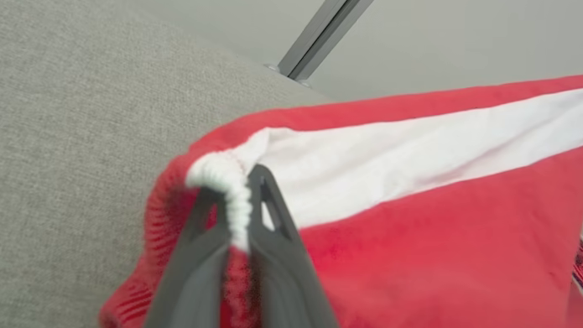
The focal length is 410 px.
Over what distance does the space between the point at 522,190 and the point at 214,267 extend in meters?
0.19

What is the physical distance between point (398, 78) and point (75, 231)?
2.228 ft

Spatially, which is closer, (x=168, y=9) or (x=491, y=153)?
(x=491, y=153)

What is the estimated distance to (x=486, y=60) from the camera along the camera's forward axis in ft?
2.45

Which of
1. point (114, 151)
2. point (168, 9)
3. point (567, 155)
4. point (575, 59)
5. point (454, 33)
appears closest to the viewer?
point (114, 151)

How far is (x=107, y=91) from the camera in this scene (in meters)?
0.22

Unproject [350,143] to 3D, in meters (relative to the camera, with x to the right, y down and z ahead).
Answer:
(0.021, -0.008, 0.152)

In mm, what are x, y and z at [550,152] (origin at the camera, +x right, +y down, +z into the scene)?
(141, -7, 239)

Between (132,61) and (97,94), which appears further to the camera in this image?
(132,61)

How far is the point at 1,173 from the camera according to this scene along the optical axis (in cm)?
15.3

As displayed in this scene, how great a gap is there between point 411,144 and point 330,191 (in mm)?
46

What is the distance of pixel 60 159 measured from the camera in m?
0.17

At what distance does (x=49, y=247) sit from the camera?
0.14m

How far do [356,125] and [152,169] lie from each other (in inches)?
4.19

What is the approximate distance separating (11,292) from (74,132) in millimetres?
83

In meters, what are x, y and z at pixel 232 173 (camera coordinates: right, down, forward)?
(-0.012, 0.002, 0.086)

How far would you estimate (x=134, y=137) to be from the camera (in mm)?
208

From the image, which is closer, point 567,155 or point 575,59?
point 567,155

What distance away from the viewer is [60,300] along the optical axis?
137mm

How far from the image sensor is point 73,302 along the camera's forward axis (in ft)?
0.46

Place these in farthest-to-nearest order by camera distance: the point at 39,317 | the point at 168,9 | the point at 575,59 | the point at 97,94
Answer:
the point at 575,59 > the point at 168,9 > the point at 97,94 > the point at 39,317

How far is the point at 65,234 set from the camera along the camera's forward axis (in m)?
0.15

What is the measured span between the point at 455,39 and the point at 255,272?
28.66 inches
